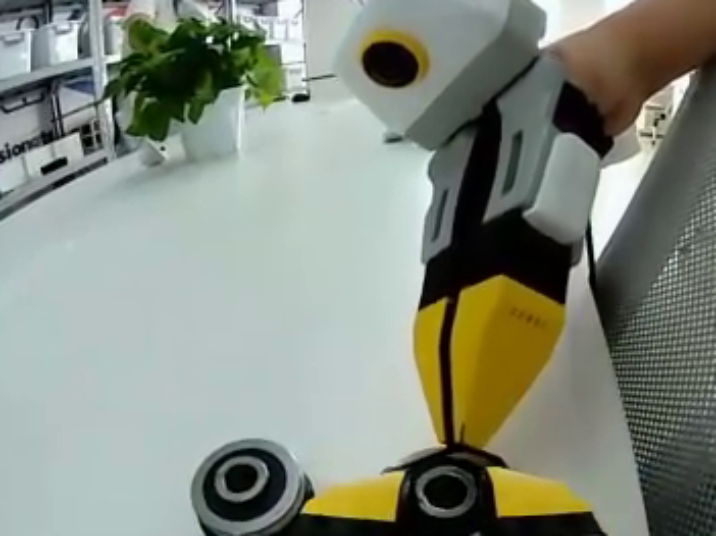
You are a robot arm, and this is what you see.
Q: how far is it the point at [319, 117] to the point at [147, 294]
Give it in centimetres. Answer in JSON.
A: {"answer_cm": 94.2}
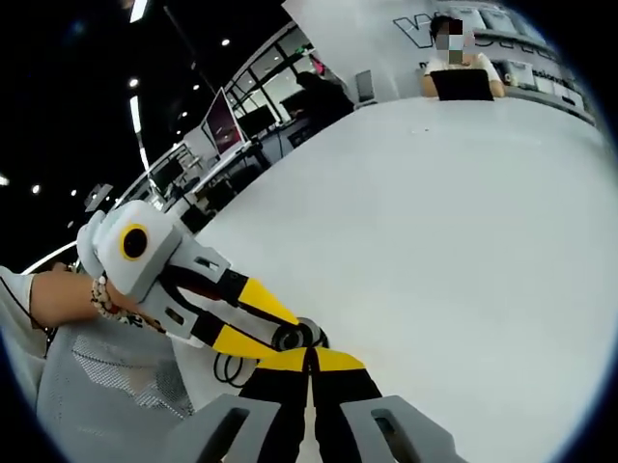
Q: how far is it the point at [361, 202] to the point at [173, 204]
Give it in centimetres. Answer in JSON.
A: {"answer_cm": 414.9}
